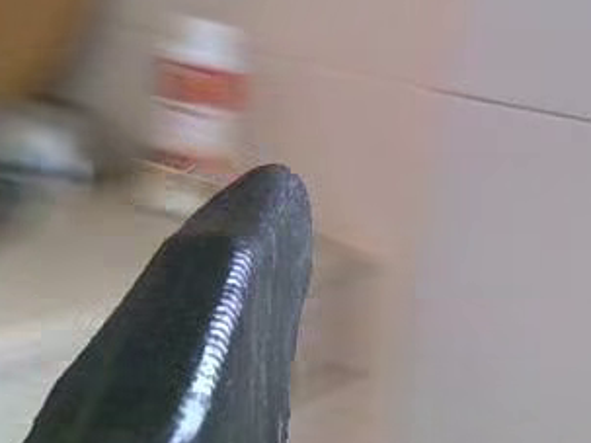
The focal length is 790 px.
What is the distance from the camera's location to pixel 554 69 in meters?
0.465

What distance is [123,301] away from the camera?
0.242ft

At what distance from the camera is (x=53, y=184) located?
634 millimetres

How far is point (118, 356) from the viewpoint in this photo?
0.066 metres

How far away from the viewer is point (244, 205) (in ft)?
0.282

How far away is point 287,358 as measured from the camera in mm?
87

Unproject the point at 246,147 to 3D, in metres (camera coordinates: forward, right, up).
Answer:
(0.591, -0.035, 0.056)

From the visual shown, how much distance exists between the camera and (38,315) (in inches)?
15.10

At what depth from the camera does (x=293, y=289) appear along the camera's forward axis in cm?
9.1

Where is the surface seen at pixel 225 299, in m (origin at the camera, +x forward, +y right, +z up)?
(0.069, -0.006, -0.006)

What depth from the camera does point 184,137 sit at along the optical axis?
1.870ft

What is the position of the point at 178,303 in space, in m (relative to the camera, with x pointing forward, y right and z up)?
(0.070, -0.010, -0.007)
